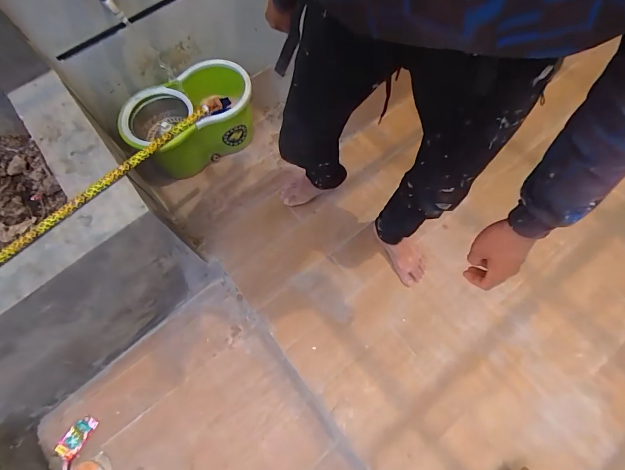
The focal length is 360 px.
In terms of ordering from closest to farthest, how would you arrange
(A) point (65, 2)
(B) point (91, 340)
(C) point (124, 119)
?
(A) point (65, 2) → (B) point (91, 340) → (C) point (124, 119)

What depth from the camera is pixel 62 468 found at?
1.089 meters

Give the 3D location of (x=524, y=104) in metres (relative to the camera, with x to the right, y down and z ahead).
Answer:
(0.321, -0.197, 0.541)

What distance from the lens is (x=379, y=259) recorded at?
1.171 metres

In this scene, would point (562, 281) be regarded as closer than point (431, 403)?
No

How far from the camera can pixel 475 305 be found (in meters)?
1.119

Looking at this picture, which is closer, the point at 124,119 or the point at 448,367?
the point at 448,367

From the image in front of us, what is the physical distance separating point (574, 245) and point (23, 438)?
1802mm

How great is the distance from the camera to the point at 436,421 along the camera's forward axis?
3.241 ft

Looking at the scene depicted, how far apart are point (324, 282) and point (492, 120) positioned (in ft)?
2.361

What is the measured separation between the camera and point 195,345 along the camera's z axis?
1225 mm

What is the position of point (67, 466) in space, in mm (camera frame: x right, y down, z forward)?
(-753, 712, 1101)

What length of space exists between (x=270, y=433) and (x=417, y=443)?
1.474 feet

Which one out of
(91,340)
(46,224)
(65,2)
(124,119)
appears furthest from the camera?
(124,119)

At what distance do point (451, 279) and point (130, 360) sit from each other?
42.86 inches

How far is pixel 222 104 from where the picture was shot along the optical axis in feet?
4.397

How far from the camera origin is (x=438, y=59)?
21.38 inches

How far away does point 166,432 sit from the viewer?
1.124 metres

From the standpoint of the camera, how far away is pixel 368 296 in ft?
3.742

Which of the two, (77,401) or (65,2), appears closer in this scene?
(65,2)

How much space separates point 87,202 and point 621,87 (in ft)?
3.086

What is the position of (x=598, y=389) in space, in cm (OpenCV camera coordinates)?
(80.9, 43.7, 101.2)

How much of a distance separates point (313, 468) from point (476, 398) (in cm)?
53.1
